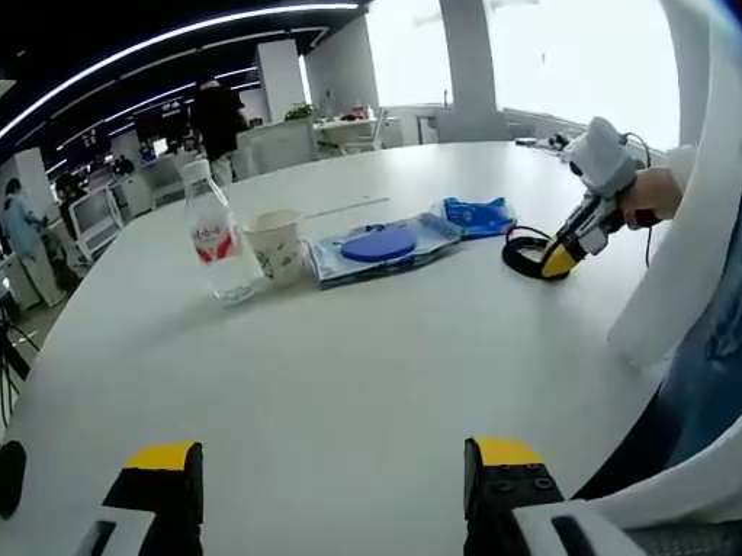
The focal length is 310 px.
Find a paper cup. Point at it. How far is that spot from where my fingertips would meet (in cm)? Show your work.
Where the fingertips would meet: at (327, 427), depth ≈ 12.4 cm
Paper cup: at (273, 238), depth ≈ 33.9 cm
Forward = object depth - fingertip depth = 33.9 - 12.4 = 21.5 cm
Right of the fingertips ≈ -6.6 cm
Down from the fingertips ≈ -13.0 cm
Total distance = sqrt(forward^2 + right^2 + down^2) = sqrt(21.5^2 + (-6.6)^2 + (-13.0)^2) = 26.0 cm
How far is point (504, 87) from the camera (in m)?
1.87
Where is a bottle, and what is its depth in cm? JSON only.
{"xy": [215, 232], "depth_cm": 31.4}
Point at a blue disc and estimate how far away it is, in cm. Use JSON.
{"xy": [389, 243], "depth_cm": 40.9}
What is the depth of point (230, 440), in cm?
21.8
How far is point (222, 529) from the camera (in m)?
0.16
